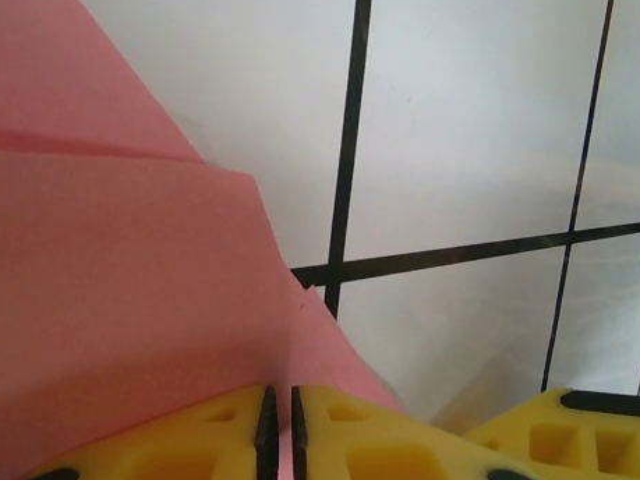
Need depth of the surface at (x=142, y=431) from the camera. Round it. About 7 centimeters.
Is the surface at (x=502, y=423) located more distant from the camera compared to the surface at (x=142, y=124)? Yep.
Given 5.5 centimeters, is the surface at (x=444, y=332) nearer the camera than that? Nope.
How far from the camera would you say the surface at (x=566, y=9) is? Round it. About 14 centimeters.
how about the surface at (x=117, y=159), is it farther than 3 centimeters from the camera Yep.
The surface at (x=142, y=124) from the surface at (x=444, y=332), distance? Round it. About 9 centimeters.
